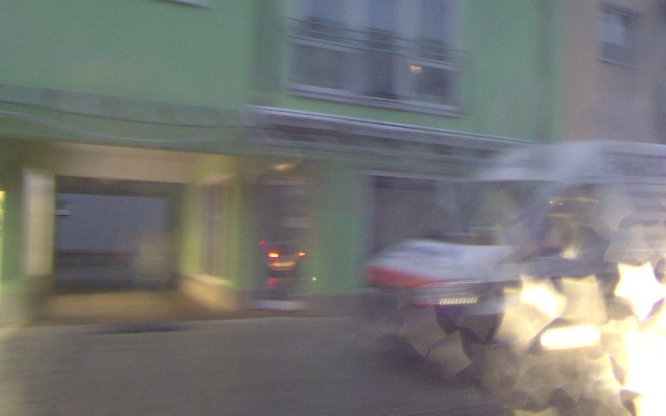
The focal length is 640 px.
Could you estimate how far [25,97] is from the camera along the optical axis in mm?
8976

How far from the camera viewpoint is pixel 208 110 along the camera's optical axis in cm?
978

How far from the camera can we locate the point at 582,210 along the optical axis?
22.3 ft

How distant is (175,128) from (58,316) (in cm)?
296

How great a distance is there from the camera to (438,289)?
631 centimetres

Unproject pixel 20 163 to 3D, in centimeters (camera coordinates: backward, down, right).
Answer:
(-998, -61, -438)

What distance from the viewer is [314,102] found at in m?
10.2

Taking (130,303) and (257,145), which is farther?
(130,303)

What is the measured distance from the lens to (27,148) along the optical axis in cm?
1001

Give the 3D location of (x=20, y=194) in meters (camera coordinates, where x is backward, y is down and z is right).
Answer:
(-9.99, -0.17, -4.40)

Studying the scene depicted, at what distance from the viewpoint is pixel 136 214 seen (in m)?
29.1

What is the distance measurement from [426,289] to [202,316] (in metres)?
4.38

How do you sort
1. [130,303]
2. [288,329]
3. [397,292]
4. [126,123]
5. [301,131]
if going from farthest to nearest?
[130,303] > [301,131] > [126,123] > [288,329] > [397,292]

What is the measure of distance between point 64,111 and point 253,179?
119 inches

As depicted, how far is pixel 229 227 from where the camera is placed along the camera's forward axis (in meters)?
11.0

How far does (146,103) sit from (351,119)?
296 cm

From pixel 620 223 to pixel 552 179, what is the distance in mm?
1045

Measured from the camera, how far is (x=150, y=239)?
96.4 feet

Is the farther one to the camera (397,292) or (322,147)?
(322,147)

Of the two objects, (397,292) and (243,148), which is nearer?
(397,292)

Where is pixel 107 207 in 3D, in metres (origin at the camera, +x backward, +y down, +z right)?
(-28.49, -0.02, -9.23)

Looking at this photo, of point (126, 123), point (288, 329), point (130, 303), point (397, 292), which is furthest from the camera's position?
point (130, 303)

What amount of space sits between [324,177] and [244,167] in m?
1.45
